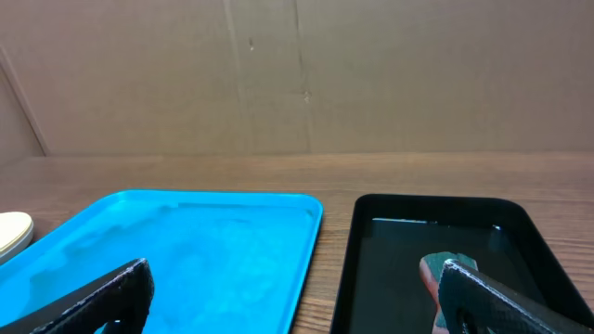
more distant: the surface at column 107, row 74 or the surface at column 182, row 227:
surface at column 107, row 74
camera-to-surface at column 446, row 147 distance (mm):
580
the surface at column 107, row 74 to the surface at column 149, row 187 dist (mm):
330
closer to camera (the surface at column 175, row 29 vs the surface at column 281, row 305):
surface at column 281, row 305
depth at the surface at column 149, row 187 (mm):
604
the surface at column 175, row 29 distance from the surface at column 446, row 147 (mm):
599
